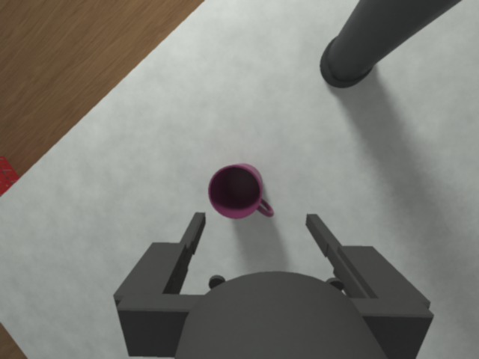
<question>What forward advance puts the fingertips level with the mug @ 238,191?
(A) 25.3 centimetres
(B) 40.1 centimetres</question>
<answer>(A)</answer>
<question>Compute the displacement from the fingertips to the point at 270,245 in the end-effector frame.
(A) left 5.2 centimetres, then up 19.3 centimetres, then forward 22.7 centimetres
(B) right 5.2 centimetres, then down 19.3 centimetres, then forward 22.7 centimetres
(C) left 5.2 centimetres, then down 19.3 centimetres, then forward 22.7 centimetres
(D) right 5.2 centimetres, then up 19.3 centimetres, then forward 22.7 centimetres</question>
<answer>(B)</answer>
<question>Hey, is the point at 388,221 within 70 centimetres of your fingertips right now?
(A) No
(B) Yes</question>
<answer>(B)</answer>
